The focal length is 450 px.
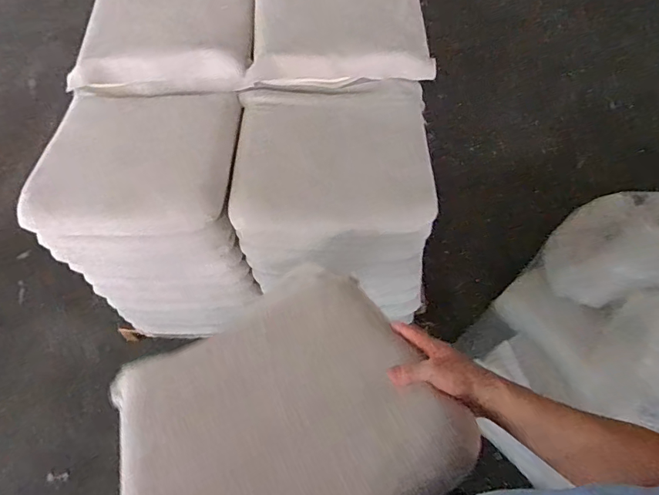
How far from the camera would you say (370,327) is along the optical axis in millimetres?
715

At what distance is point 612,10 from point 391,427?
46.51 inches

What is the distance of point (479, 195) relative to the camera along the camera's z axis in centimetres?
157.7

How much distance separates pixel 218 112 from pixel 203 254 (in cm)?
32.6

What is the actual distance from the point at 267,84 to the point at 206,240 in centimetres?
42.8

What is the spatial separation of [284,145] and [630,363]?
94.3 cm

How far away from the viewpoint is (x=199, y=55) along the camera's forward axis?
1164 millimetres

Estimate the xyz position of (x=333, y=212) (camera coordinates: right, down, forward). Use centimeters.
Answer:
(0.8, -7.4, 95.4)

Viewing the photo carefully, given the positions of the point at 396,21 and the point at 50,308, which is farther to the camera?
the point at 50,308

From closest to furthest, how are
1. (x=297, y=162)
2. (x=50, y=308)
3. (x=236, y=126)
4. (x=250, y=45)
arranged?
1. (x=297, y=162)
2. (x=236, y=126)
3. (x=250, y=45)
4. (x=50, y=308)

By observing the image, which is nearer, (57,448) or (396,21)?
(396,21)

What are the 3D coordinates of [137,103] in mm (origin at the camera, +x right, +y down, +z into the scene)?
(-445, -333, 1053)

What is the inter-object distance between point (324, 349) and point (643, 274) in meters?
1.034

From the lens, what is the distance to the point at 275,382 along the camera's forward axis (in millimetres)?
676

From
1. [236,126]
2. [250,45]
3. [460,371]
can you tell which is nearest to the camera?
[460,371]

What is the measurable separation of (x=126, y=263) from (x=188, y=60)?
0.539 meters

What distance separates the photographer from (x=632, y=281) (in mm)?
1261

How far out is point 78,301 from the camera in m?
1.706

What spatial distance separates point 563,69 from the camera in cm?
144.6

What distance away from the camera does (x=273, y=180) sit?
95.5 cm

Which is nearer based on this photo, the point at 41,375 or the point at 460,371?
the point at 460,371

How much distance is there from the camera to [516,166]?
155.1 centimetres

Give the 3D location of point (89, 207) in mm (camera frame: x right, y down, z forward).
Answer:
(-518, -86, 983)
